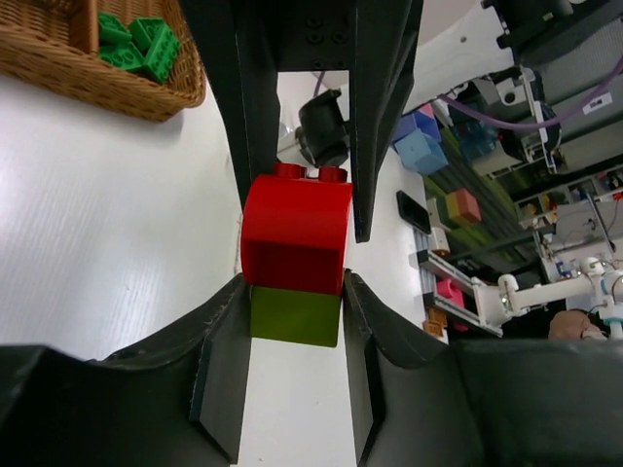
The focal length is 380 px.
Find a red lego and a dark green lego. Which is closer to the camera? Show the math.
Red lego: pixel (295, 219), depth ~ 11.7 cm
Dark green lego: pixel (143, 28), depth ~ 45.7 cm
Depths: 11.7 < 45.7
Closer to the camera: red lego
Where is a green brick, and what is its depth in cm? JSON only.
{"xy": [297, 316], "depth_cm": 13.3}
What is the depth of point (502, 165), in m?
4.534
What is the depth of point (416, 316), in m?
0.809
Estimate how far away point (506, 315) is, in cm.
102.7
